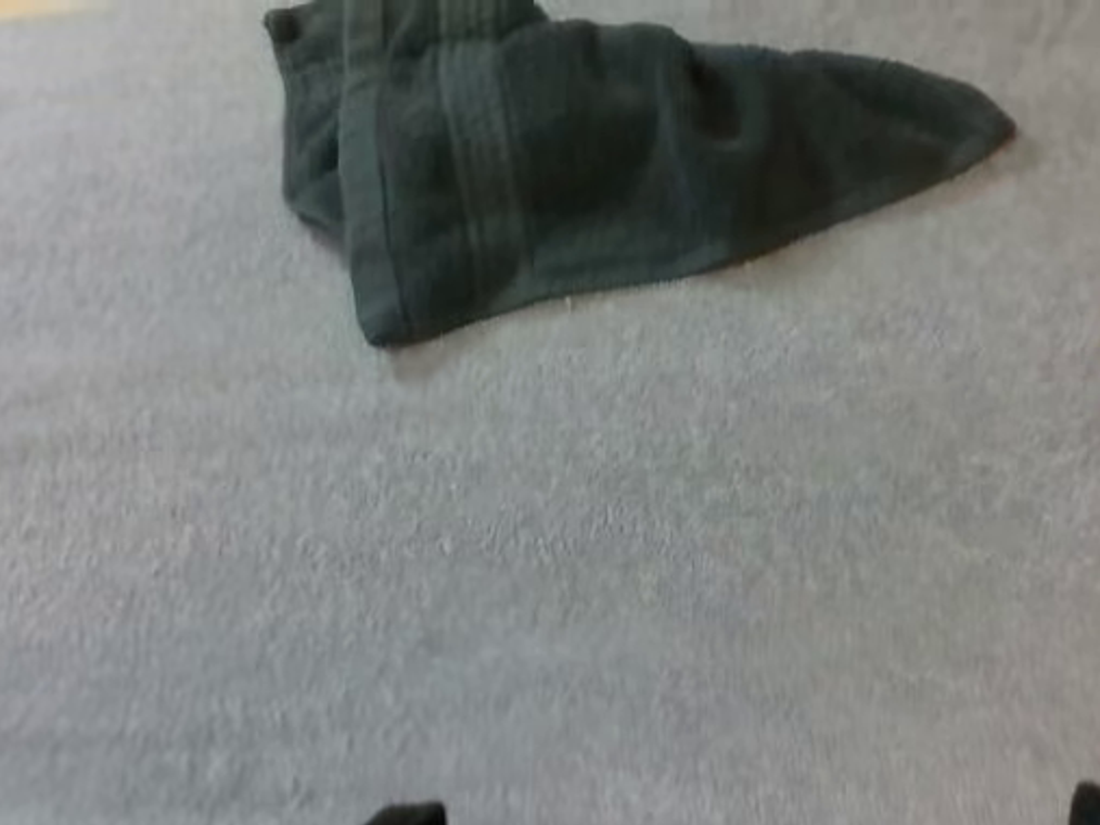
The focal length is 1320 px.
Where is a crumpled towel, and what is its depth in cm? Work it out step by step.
Position in the image: (586, 153)
Edge pixels: (283, 181), (998, 107)
Size in the image = sqrt((998 - 283)**2 + (181 - 107)**2) = 719 px
Actual size ~ 29.3 cm
Distance from the camera = focal length * actual size / size in the image = 1320 * 29.3 / 719 = 53.8 cm
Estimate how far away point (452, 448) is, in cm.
50.4
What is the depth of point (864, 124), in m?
0.532
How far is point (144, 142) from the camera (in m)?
0.594
